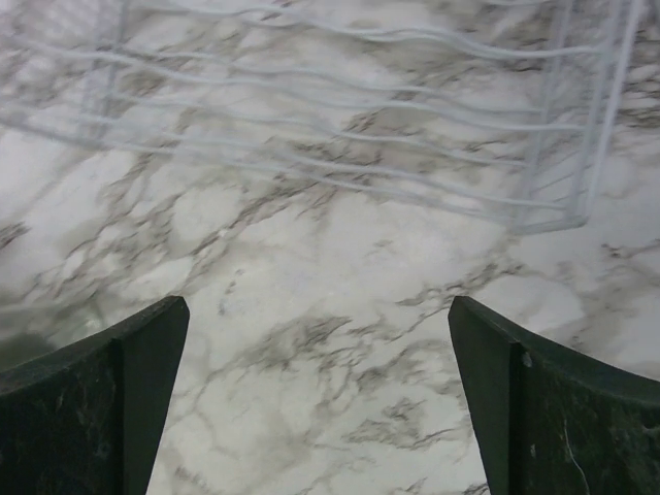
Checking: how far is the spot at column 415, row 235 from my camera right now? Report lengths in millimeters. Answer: 359 mm
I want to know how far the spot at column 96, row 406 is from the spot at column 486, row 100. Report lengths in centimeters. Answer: 34.3 cm
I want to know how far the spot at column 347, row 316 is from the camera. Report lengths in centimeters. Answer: 36.7 cm
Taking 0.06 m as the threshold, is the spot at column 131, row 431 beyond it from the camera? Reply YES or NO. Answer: YES
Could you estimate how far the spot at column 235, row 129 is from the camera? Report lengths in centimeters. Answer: 38.2 cm
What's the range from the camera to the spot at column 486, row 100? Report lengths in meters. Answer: 0.350 m
